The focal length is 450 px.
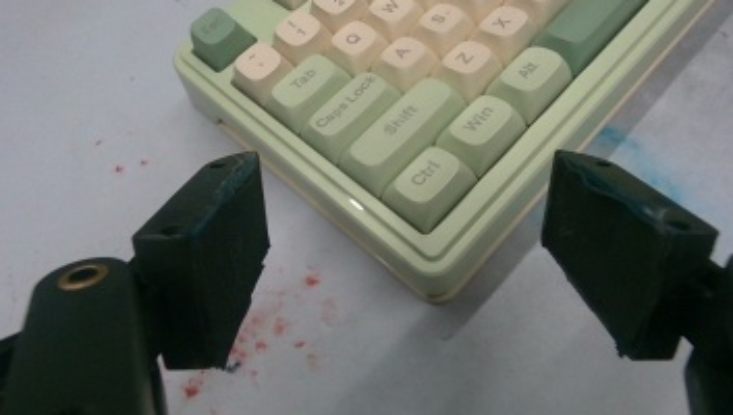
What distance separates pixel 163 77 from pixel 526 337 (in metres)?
0.201

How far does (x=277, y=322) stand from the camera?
147 mm

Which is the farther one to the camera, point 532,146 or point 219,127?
point 219,127

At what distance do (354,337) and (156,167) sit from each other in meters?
0.117

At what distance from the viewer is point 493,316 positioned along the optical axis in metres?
0.131

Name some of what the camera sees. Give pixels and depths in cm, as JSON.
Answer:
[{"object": "ctrl key", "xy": [430, 183], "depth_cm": 12.4}]

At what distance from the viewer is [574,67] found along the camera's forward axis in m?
0.139

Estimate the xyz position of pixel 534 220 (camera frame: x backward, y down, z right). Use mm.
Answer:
(-142, 4, 54)

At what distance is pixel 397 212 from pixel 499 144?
36 millimetres

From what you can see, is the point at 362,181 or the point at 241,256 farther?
the point at 362,181

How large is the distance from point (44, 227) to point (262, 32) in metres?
0.123

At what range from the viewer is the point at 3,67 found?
0.263 meters

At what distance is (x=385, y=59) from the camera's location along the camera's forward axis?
14.9cm

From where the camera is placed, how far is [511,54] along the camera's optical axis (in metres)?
0.143

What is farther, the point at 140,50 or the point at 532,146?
the point at 140,50

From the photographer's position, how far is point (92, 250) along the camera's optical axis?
18.0cm

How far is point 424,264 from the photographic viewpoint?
0.404 feet

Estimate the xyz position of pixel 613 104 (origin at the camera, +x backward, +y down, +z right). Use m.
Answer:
(-0.145, -0.034, 0.081)
